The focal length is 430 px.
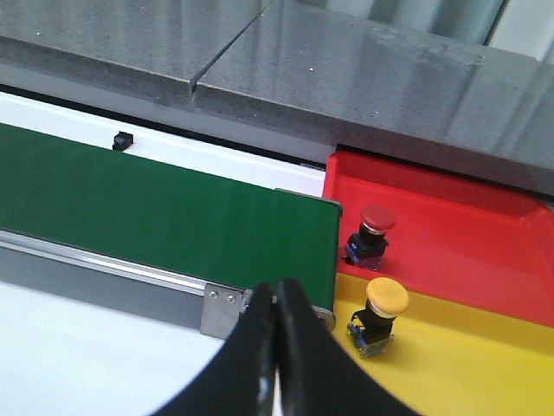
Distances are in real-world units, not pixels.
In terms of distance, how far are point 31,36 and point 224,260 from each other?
489mm

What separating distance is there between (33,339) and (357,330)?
286 mm

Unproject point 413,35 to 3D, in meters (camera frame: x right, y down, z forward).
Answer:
(0.326, -0.382, 1.010)

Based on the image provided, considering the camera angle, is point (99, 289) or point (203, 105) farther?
point (203, 105)

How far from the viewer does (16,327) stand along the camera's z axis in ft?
1.233

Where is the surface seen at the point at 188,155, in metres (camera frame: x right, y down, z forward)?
(-0.127, -0.062, 0.628)

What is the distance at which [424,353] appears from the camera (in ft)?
1.387

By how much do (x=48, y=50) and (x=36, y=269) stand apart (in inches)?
13.64

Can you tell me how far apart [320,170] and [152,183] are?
0.944ft

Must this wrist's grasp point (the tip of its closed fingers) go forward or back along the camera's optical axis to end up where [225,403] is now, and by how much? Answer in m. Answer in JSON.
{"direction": "back", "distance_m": 0.054}

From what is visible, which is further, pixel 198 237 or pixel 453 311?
pixel 453 311

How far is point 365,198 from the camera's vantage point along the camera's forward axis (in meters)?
0.610

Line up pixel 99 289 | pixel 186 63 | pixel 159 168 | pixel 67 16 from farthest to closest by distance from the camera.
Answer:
pixel 67 16 > pixel 186 63 > pixel 159 168 > pixel 99 289

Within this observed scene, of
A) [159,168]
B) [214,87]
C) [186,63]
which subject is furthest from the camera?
[186,63]

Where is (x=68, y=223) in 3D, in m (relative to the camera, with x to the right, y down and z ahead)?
(-0.185, 0.023, 0.387)

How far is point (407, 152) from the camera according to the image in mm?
601

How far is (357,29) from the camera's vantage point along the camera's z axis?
0.960m

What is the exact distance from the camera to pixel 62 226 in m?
0.383

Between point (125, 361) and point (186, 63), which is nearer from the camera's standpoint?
point (125, 361)

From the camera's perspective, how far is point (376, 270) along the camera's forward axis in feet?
1.643

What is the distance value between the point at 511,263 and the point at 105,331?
0.486 metres

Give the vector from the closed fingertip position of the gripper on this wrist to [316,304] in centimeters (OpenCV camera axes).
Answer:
(3.2, 5.8, 24.5)

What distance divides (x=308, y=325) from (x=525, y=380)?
0.431 m

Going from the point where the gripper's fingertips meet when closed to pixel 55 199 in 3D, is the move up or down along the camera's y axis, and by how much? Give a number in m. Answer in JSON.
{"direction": "up", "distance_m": 0.030}

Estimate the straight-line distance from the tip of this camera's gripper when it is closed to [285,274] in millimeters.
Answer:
268

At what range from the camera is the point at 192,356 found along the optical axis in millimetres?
381

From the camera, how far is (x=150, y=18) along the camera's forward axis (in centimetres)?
77.6
